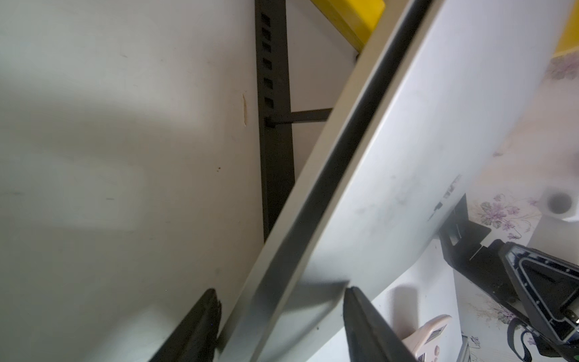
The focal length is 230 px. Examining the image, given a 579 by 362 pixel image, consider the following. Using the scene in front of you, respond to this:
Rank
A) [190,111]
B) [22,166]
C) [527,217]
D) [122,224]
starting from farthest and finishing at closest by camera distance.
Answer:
[527,217] → [190,111] → [122,224] → [22,166]

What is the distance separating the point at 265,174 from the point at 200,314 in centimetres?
8.6

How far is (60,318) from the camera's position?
0.080m

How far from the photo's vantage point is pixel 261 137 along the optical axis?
152 millimetres

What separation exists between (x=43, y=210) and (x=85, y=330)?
1.73 inches

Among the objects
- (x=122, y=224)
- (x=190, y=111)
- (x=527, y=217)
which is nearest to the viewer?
(x=122, y=224)

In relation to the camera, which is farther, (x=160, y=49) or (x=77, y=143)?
(x=160, y=49)

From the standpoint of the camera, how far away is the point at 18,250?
73 mm

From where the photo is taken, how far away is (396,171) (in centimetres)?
7.2

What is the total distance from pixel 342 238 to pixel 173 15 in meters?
0.133

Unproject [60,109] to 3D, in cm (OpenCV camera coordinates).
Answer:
(-8.5, -2.5, 8.1)

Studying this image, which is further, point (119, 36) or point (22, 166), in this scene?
point (119, 36)

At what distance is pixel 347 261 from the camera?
0.088 metres

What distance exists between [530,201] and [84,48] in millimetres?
884

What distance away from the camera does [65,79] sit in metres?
0.082

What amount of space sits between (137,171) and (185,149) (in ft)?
0.079

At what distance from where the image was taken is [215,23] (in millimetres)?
134

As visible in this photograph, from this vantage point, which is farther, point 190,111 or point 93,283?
point 190,111

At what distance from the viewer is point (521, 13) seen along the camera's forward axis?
7.2 centimetres

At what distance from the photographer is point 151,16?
0.106m

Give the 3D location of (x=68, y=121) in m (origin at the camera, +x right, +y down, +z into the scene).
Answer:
(-0.083, -0.021, 0.082)

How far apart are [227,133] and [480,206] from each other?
799 mm

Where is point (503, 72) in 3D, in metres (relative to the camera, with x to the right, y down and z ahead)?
(0.086, -0.041, 0.090)
